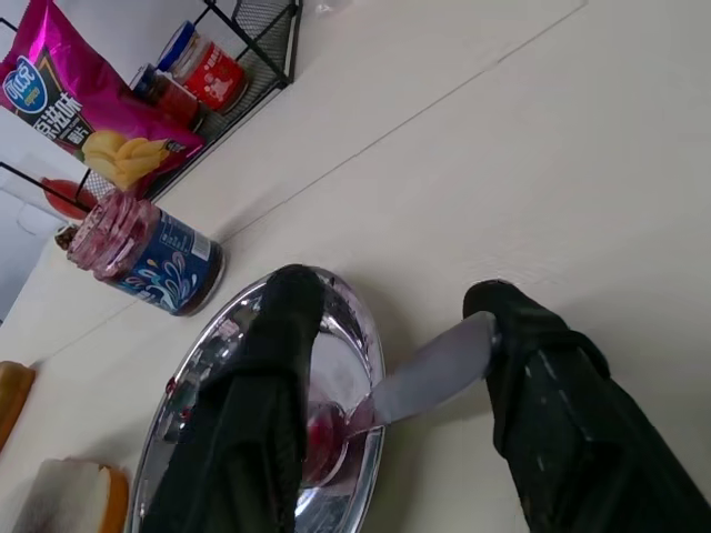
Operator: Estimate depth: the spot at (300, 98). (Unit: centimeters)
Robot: approx. 37.8 cm
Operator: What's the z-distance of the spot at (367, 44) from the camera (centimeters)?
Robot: approx. 34.2 cm
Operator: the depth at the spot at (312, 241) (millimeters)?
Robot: approx. 250 mm
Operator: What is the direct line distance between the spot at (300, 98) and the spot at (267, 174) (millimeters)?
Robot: approx. 87 mm
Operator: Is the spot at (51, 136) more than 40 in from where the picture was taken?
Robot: no
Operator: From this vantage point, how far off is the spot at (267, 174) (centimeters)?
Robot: approx. 34.0 cm
